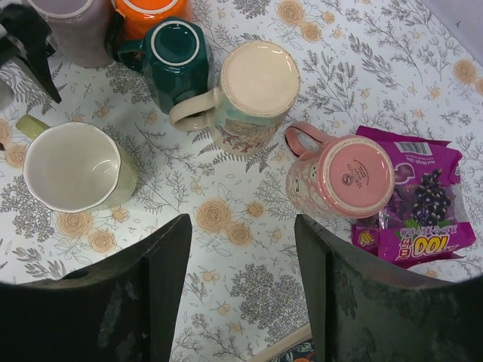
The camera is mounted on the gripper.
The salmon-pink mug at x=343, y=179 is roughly 3.1 in across.
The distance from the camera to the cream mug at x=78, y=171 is 12.6 in.
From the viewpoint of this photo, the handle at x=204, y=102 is 12.0 in away.
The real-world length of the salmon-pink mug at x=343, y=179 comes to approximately 4.8 in.
